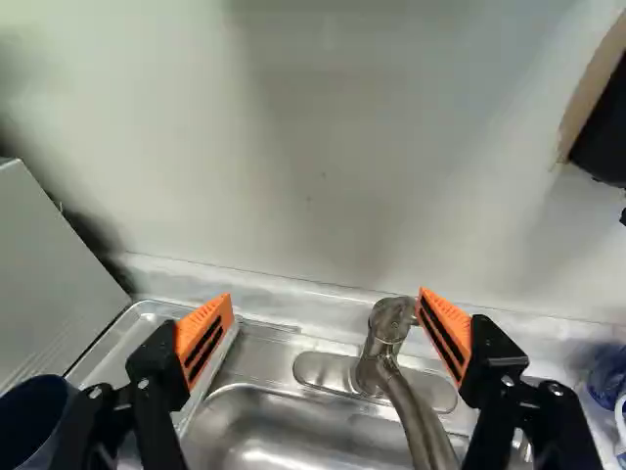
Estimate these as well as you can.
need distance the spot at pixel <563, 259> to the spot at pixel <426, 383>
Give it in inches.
10.3 in

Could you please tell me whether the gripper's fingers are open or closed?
They are open.

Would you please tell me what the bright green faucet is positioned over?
The faucet is actually a silvery metal colour rather than bright green, and it is positioned over the sink.

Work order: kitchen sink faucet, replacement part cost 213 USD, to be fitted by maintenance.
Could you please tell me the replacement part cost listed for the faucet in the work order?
The replacement part cost listed for the faucet is 213 USD.

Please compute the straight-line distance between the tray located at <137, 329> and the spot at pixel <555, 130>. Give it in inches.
27.2 in

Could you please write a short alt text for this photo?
A gripper with two orange-tipped fingers is held open above a stainless steel sink with a metal faucet.

